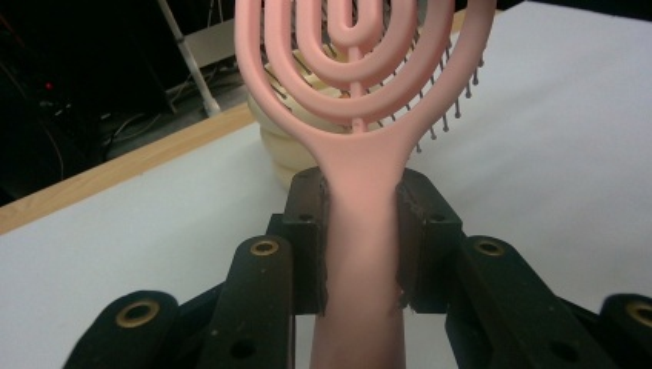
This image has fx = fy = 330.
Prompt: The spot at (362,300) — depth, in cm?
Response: 8.6cm, roughly.

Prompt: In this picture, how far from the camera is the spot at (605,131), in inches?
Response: Estimated at 11.1in.

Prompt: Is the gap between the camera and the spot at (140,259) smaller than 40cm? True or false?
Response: True

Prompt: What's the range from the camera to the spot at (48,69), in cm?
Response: The spot at (48,69) sits about 157.1cm away.

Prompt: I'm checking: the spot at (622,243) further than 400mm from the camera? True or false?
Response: False

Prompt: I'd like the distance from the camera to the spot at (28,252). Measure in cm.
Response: It's roughly 30.5cm from the lens.

